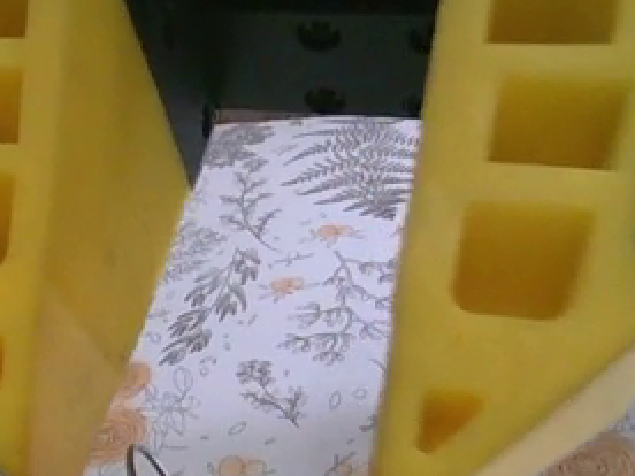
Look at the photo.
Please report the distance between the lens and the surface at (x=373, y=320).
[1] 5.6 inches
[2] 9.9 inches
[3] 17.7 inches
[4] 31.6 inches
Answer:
3
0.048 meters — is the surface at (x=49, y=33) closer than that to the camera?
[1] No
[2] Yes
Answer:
1
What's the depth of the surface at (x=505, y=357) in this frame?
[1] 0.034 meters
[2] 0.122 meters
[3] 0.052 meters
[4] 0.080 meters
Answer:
4
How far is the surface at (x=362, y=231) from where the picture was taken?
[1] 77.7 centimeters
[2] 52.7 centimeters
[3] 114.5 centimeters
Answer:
2
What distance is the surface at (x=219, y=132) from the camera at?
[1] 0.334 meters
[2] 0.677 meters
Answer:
2
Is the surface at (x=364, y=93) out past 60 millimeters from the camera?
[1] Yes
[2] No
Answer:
1
